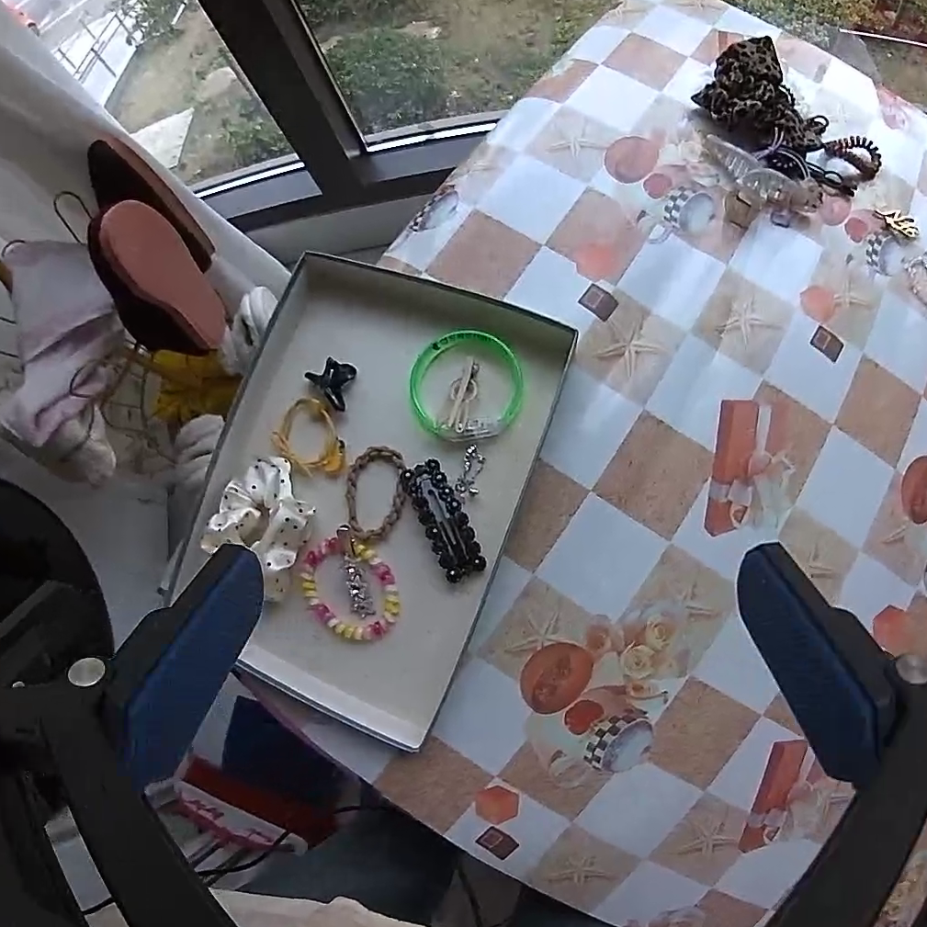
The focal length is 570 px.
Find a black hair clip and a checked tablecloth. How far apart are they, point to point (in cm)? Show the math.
Black hair clip: at (443, 521), depth ≈ 35.7 cm
Checked tablecloth: at (790, 424), depth ≈ 36.2 cm
Gap across the image ≈ 25.0 cm
Depth gap = 36.2 - 35.7 = 0.5 cm
Distance = √(gap across the image² + depth gap²) = √(25.0² + 0.5²) = 25.0 cm
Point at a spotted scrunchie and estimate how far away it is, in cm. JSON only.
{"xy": [259, 518], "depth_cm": 35.9}
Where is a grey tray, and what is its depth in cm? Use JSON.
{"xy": [331, 668], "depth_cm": 34.7}
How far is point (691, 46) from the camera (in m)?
0.465
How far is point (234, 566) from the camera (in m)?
0.100
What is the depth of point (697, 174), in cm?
42.3
